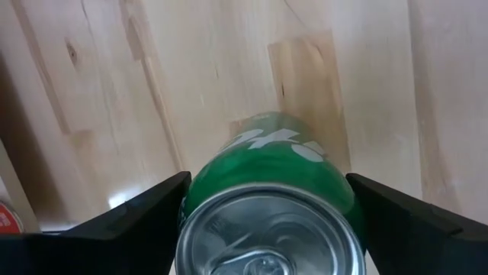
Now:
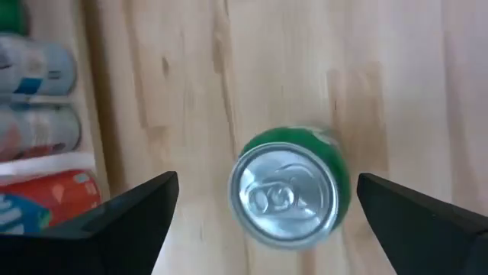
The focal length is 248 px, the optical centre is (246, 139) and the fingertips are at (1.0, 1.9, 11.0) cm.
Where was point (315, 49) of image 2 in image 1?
[251, 18]
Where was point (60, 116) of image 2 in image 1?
out of view
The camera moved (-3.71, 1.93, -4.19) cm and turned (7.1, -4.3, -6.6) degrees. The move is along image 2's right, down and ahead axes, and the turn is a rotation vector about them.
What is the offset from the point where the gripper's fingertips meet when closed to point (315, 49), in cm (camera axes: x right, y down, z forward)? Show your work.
Match in image 1: (251, 18)
Lens distortion: small
Corrected for the turn = (251, 18) rotated by (-7.1, 4.3, 6.6) degrees = (281, 56)
Parallax in x = 281 - 315 = -34 px
Pixels from centre = 281 - 246 = 35 px
Depth = (focal length · move right - pixels from centre · move ahead) / parallax = (248 · (-3.71) - 35 · (-4.19)) / (-34) = (-920.08 - (-146.65)) / (-34) = -773.43 / (-34) = 22.7 cm
Right of the camera = (x - centre x) · depth / focal length = (315 - 246) · 22.7 / 248 = 6.3 cm
Down from the camera = (y - centre y) · depth / focal length = (49 - 139) · 22.7 / 248 = -8.2 cm
Offset = (right, down, depth) - fingertips = (6.3, -8.2, 22.7) - (1.0, 1.9, 11.0) = (5.3, -10.1, 11.7) cm
If I closed now, would that point be between the fingertips? no
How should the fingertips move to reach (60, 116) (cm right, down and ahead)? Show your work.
Match in image 1: out of view, so can't triangulate
Depth ≈ 25.3 cm
Right of the camera ≈ -19.2 cm
Down from the camera ≈ -2.4 cm
Offset = (right, down, depth) - fingertips = (-19.2, -2.4, 25.3) - (1.0, 1.9, 11.0) = (-20.2, -4.3, 14.3) cm
If I closed now, would that point be between the fingertips? no
